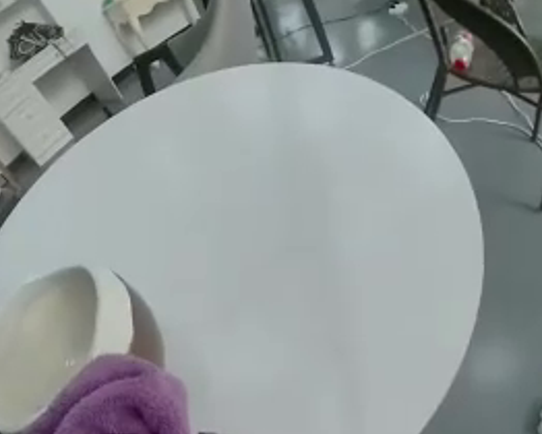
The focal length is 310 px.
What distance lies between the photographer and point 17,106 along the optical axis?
6.740 ft

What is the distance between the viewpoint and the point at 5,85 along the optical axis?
194.0 centimetres

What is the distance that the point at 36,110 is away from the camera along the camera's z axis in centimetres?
218.1

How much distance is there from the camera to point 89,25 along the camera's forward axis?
279.6 centimetres

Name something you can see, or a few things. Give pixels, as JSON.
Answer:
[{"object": "mug", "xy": [48, 348]}]
